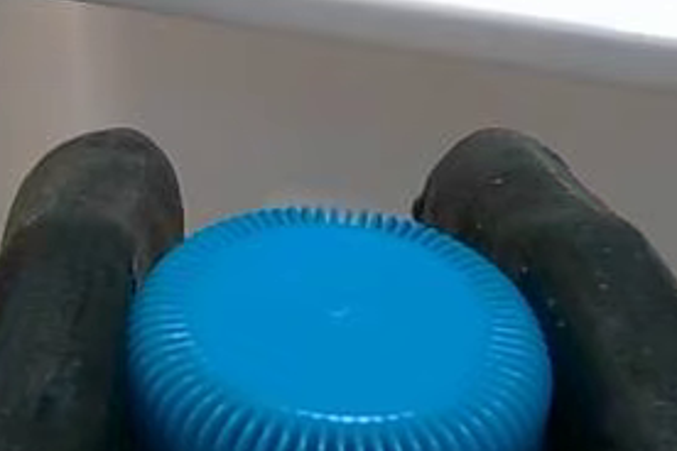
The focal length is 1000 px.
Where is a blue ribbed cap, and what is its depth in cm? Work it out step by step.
Position in the image: (339, 373)
Edge pixels: (133, 425), (543, 425)
Size in pixels = 543 - 133 = 410 px
Real size ≈ 2.6 cm
Depth = focal length * real size / size in pixels = 1000 * 2.6 / 410 = 6.3 cm
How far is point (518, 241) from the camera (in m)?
0.077
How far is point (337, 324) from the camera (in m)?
0.067
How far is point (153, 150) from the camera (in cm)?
9.4
